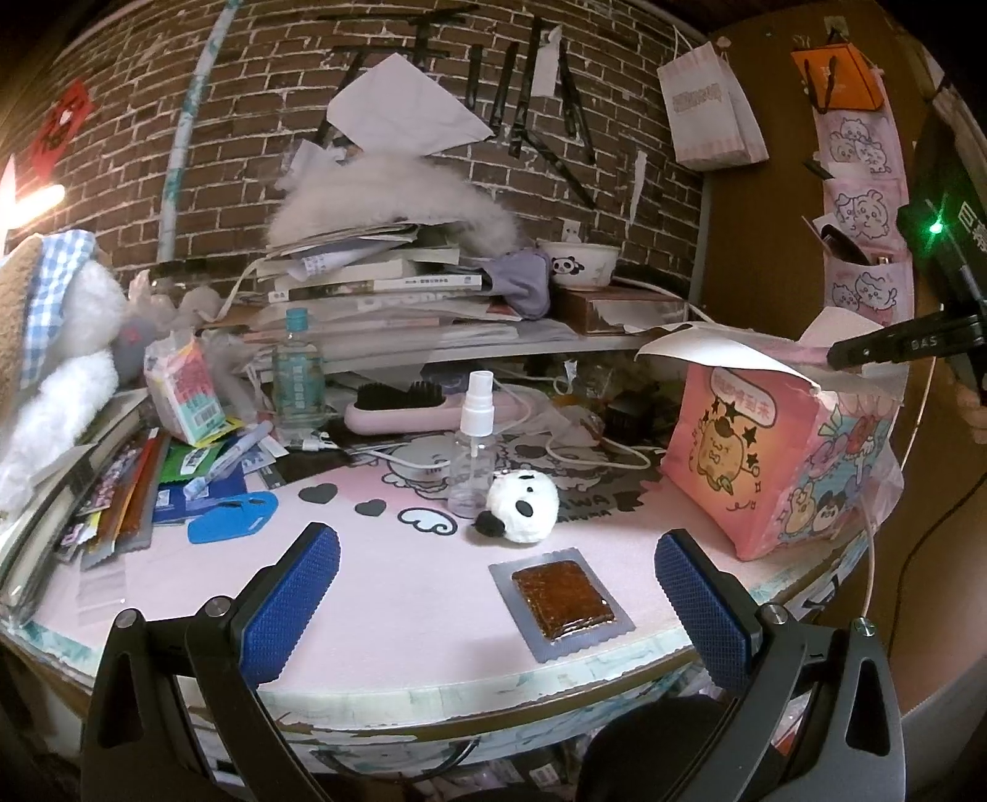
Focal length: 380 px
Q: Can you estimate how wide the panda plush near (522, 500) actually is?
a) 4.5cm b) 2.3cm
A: a)
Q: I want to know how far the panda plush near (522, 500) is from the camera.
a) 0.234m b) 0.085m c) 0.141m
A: a)
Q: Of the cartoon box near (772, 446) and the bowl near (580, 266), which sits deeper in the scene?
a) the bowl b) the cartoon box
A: a)
